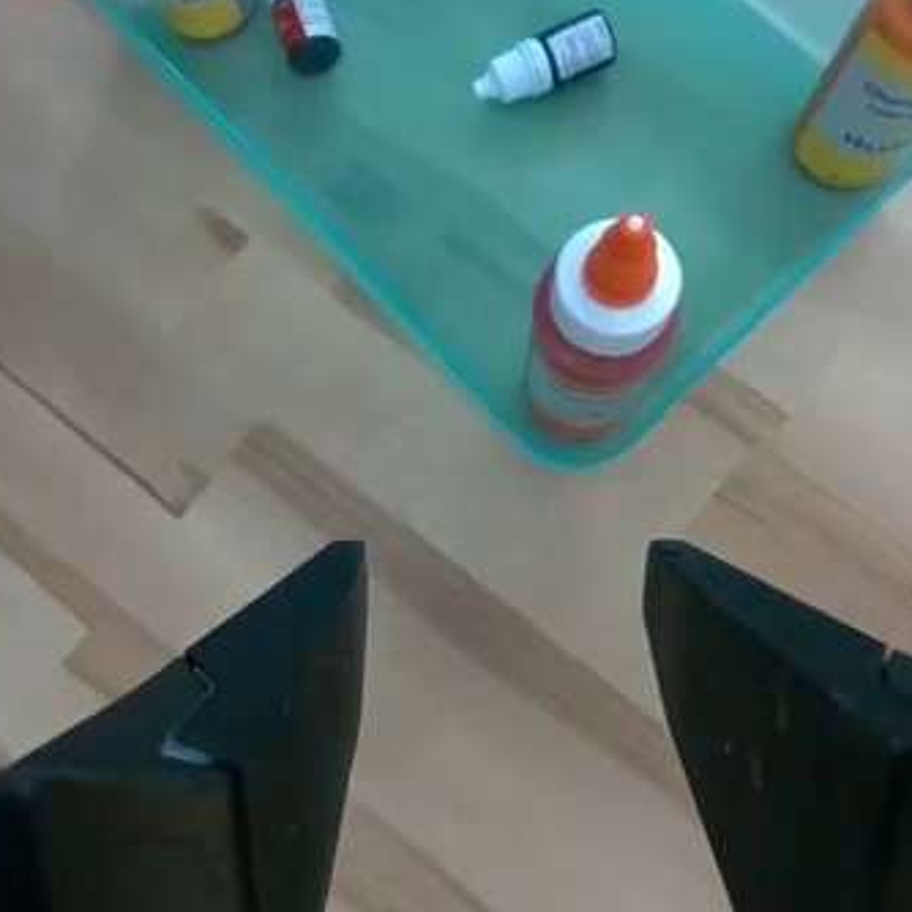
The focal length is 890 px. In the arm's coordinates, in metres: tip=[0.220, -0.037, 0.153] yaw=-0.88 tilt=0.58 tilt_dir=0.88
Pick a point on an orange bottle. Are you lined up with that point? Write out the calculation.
Orange bottle: pixel (910, 75)
Going straight down, the gripper lands at: (539, 614)
Error right in the picture ~ 0.099 m
Error up in the picture ~ 0.136 m
Picture right, in the arm's axes = (cos(yaw), sin(yaw)) = (cos(-0.88), sin(-0.88)) = (0.637, -0.771)
Picture up, in the arm's axes = (-sin(yaw), cos(yaw)) = (0.771, 0.637)
Move = error right * picture right + error up * picture up = 0.099 * (0.637, -0.771) + 0.136 * (0.771, 0.637) = (0.168, 0.010) m
Target = tip + move = (0.220, -0.037) + (0.168, 0.010) = (0.388, -0.027) m
Length of the move = sqrt(0.168**2 + 0.010**2) = 0.168 m
Lined up (within 0.02 m)? 0.168 >= 0.02, so no
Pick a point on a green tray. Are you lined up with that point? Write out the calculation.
Green tray: pixel (391, 140)
Going straight down, the gripper lands at: (539, 614)
Error right in the picture ~ -0.048 m
Error up in the picture ~ 0.160 m
Picture right, in the arm's axes = (cos(yaw), sin(yaw)) = (cos(-0.88), sin(-0.88)) = (0.637, -0.771)
Picture up, in the arm's axes = (-sin(yaw), cos(yaw)) = (0.771, 0.637)
Move = error right * picture right + error up * picture up = -0.048 * (0.637, -0.771) + 0.160 * (0.771, 0.637) = (0.093, 0.139) m
Target = tip + move = (0.220, -0.037) + (0.093, 0.139) = (0.313, 0.102) m
Length of the move = sqrt(0.093**2 + 0.139**2) = 0.167 m
Lined up (within 0.02 m)? 0.167 >= 0.02, so no
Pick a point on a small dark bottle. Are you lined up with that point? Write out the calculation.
Small dark bottle: pixel (547, 61)
Going straight down, the gripper lands at: (539, 614)
Error right in the picture ~ 0.006 m
Error up in the picture ~ 0.177 m
Picture right, in the arm's axes = (cos(yaw), sin(yaw)) = (cos(-0.88), sin(-0.88)) = (0.637, -0.771)
Picture up, in the arm's axes = (-sin(yaw), cos(yaw)) = (0.771, 0.637)
Move = error right * picture right + error up * picture up = 0.006 * (0.637, -0.771) + 0.177 * (0.771, 0.637) = (0.140, 0.108) m
Target = tip + move = (0.220, -0.037) + (0.140, 0.108) = (0.360, 0.071) m
Length of the move = sqrt(0.140**2 + 0.108**2) = 0.177 m
Lined up (within 0.02 m)? 0.177 >= 0.02, so no
